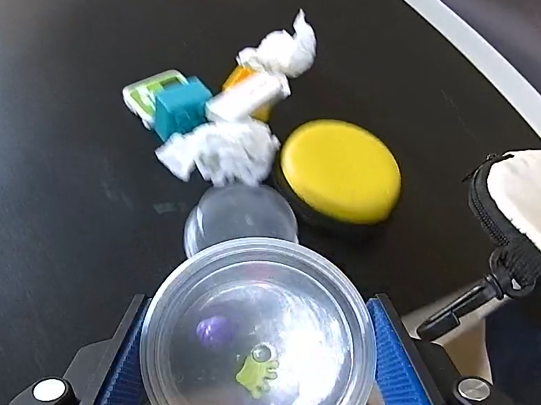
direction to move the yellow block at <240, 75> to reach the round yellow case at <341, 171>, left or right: right
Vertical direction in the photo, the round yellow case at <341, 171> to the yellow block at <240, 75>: up.
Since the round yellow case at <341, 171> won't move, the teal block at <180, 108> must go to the right in the image to meet it.
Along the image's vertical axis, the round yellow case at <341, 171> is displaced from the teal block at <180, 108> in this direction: down.
